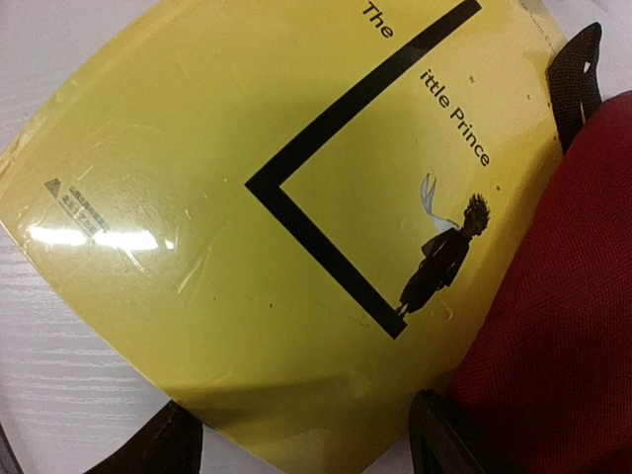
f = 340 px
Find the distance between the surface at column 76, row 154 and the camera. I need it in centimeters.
7.0 cm
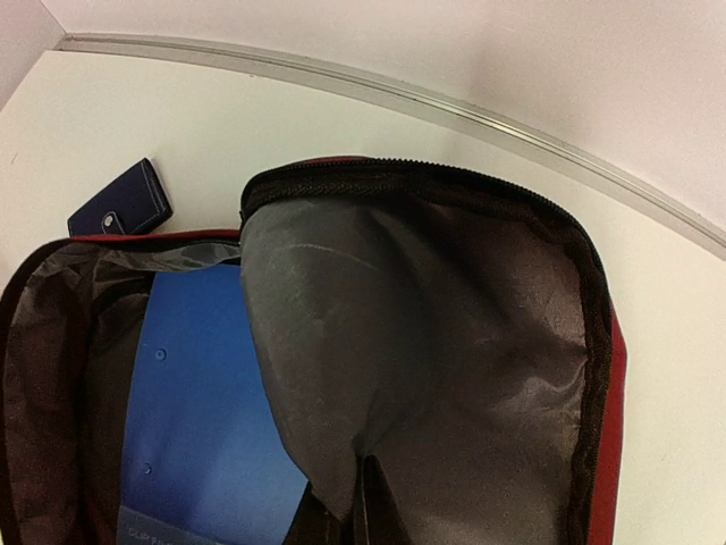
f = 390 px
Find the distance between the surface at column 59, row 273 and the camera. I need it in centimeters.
23.5 cm
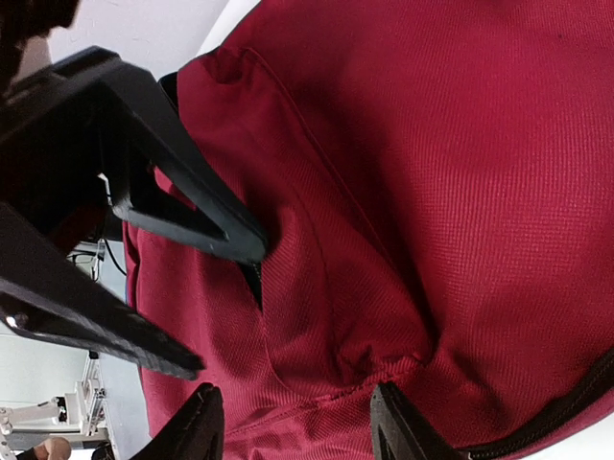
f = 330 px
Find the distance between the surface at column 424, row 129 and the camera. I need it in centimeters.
10.1 cm
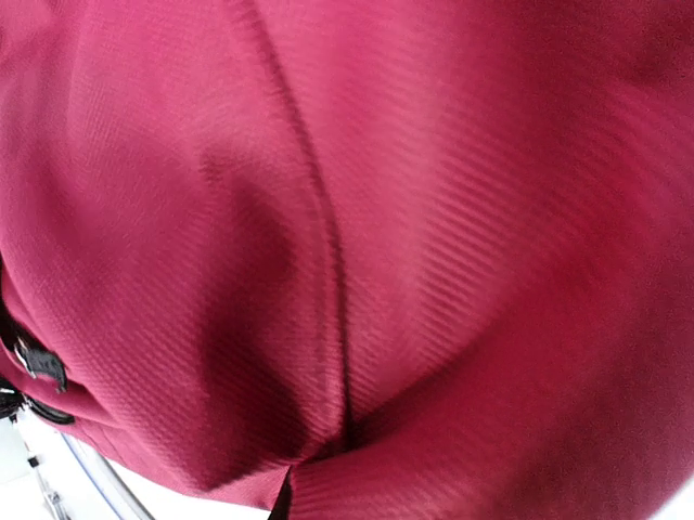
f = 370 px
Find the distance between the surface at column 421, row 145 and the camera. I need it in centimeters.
6.4 cm
